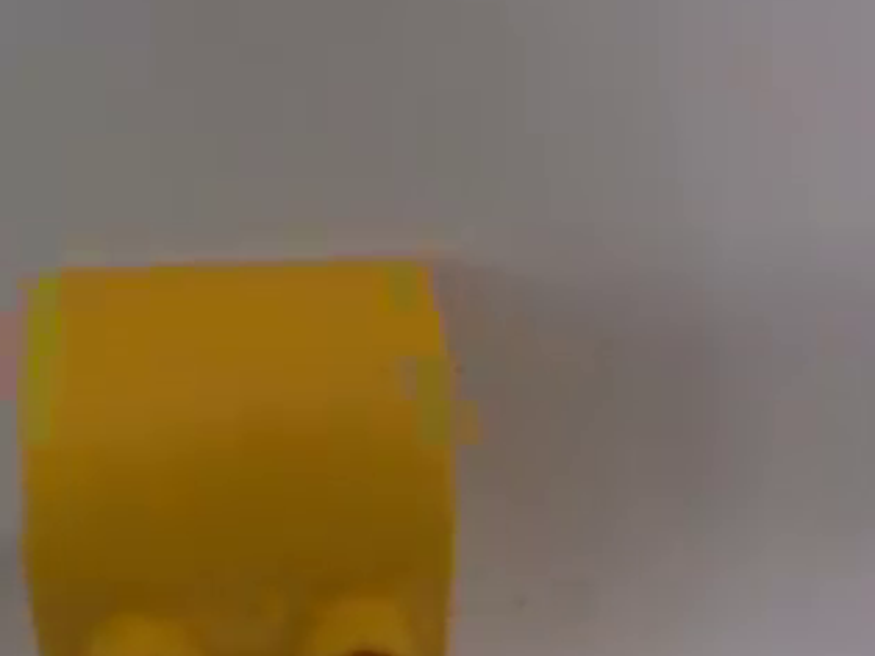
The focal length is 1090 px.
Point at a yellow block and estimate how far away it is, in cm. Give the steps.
Pixel: (237, 437)
Edge pixels: (29, 577), (452, 567)
Size in the image = sqrt((452 - 29)**2 + (577 - 567)**2) = 423 px
Actual size ~ 3.0 cm
Distance = focal length * actual size / size in the image = 1090 * 3.0 / 423 = 7.7 cm
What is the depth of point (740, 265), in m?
0.096
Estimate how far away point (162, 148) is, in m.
0.085
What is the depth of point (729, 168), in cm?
9.2
